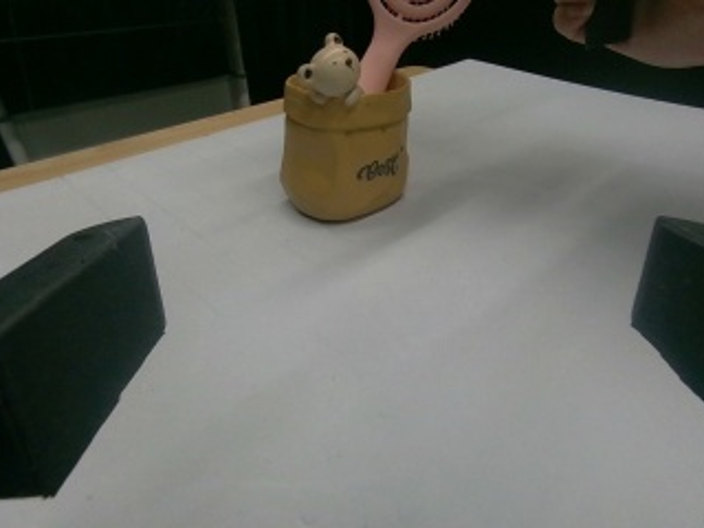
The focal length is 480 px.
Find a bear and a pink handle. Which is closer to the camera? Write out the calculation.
Bear: at (331, 69), depth ~ 24.2 cm
Pink handle: at (392, 51), depth ~ 29.5 cm
Depths: 24.2 < 29.5
Answer: bear
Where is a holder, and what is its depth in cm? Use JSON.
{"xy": [346, 155], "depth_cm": 27.5}
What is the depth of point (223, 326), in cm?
22.3
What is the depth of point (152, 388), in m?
0.193
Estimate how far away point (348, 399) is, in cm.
19.0
